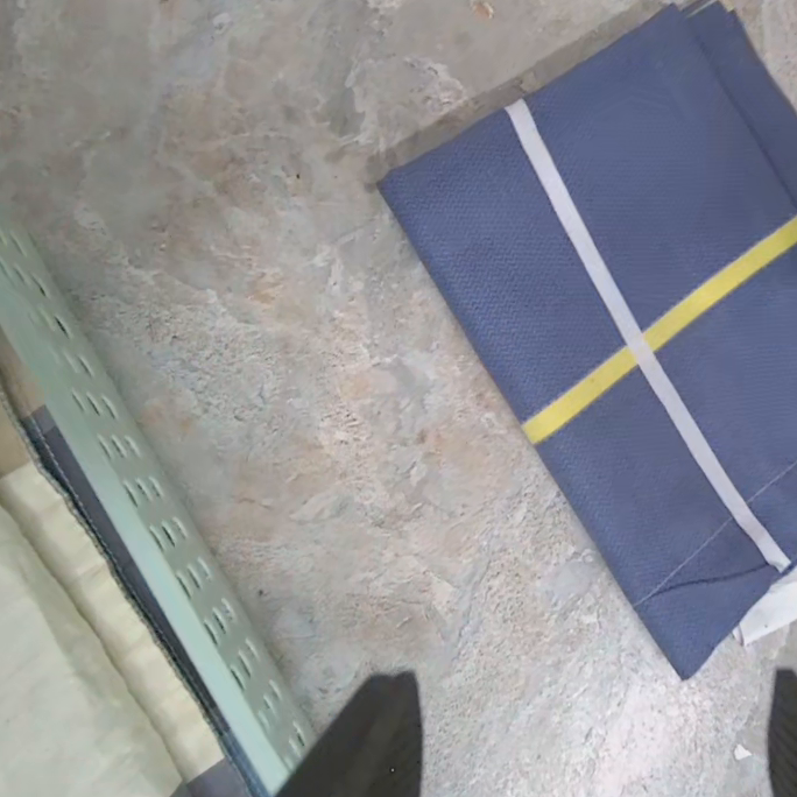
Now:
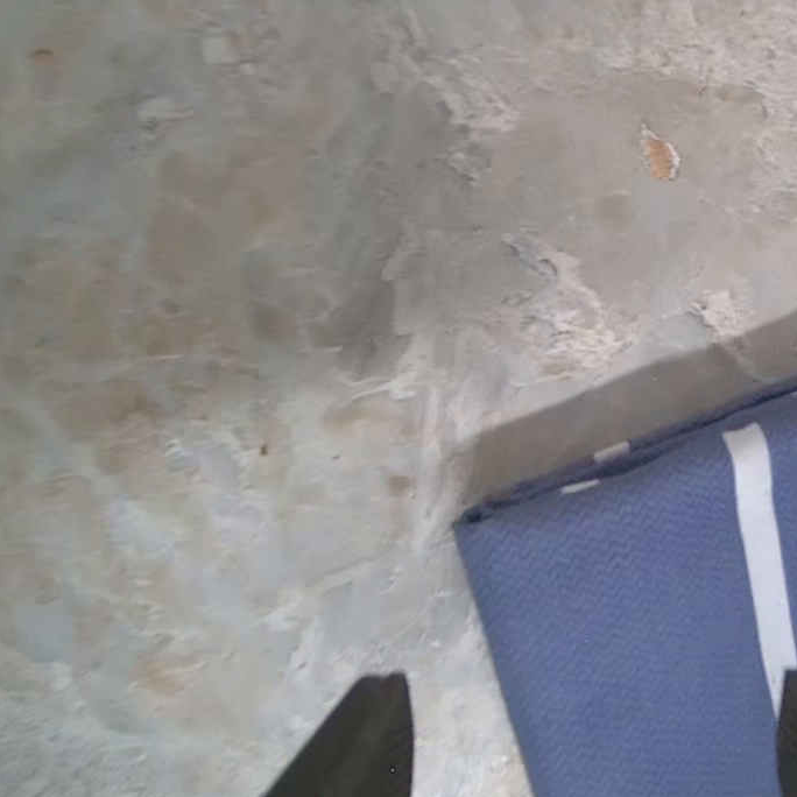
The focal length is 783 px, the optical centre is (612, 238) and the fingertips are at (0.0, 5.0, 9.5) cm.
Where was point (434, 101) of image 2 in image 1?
out of view
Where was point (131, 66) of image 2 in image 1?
[206, 1]
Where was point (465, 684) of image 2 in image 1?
[423, 288]
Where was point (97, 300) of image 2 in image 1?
[205, 111]
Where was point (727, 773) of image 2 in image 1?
[553, 278]
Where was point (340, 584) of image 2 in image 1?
[348, 240]
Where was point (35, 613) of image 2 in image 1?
[194, 266]
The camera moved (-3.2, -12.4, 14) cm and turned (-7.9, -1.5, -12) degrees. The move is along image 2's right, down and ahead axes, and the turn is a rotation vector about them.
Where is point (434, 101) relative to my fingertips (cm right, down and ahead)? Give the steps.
Match in image 1: out of view, so can't triangulate
Estimated depth ≈ 16.0 cm
Right of the camera ≈ -3.6 cm
Down from the camera ≈ -2.6 cm
Offset = (right, down, depth) − fingertips = (-3.6, -2.6, 16.0) − (0.0, 5.0, 9.5) = (-3.6, -7.6, 6.5) cm
Would closing now pinch that exact spot? no
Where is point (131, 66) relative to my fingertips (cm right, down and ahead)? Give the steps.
Match in image 1: (206, 1)
Lens distortion: small, but non-square pixels can throw off triangulation
Estimated depth ≈ 14.6 cm
Right of the camera ≈ -9.0 cm
Down from the camera ≈ -3.0 cm
Offset = (right, down, depth) − fingertips = (-9.0, -3.0, 14.6) − (0.0, 5.0, 9.5) = (-9.0, -8.0, 5.1) cm
Would closing now pinch that exact spot? no
